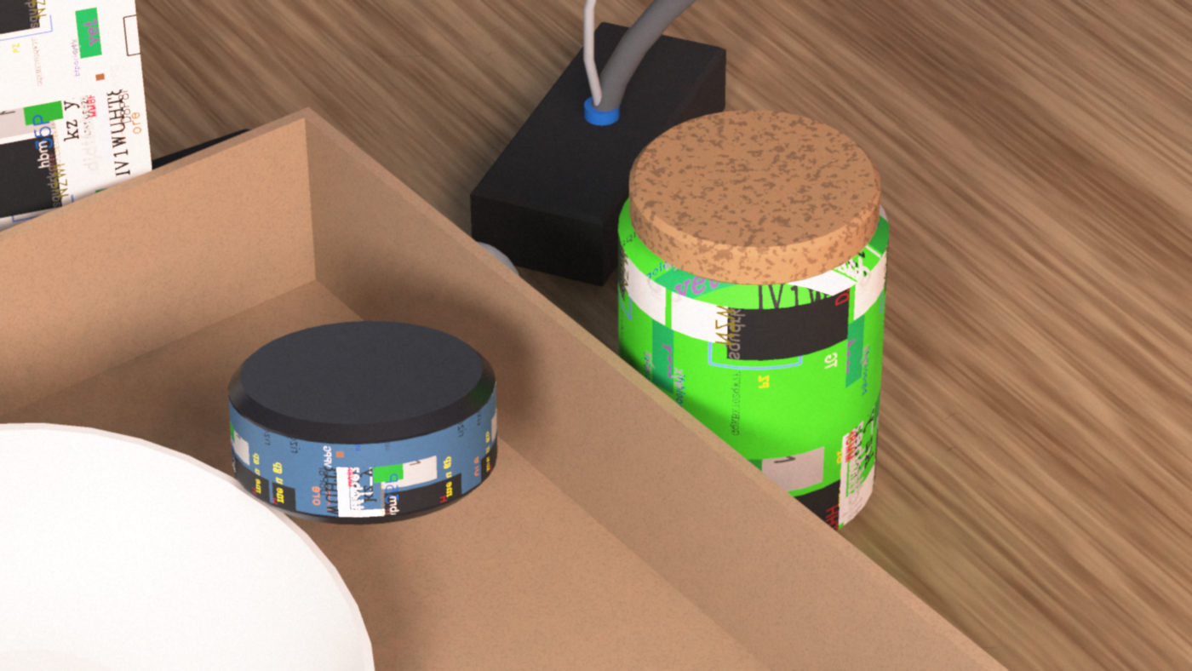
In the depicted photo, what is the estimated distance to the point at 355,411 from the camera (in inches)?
42.16

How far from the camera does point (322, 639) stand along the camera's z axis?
1.079 metres

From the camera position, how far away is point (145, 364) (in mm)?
1239

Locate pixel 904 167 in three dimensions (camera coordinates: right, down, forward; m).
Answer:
(0.120, -0.065, 1.339)

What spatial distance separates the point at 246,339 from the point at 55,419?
0.078m

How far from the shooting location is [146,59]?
1.403m

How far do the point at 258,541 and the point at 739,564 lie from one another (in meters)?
0.153

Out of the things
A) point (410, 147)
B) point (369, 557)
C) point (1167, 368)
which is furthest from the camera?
point (410, 147)

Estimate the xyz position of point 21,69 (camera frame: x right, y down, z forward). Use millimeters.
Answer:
(-195, -90, 1171)

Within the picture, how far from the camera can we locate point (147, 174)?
1.207m

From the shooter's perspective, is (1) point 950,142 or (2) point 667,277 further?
(1) point 950,142

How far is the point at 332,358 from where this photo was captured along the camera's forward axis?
110.7 centimetres

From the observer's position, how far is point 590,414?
1144mm

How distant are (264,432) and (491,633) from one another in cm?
10.9

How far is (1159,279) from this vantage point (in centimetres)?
128.0

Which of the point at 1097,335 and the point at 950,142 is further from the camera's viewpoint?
the point at 950,142

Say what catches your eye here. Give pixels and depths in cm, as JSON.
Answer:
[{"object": "jar", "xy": [763, 295], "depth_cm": 109.0}]

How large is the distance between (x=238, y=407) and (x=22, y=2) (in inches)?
6.79
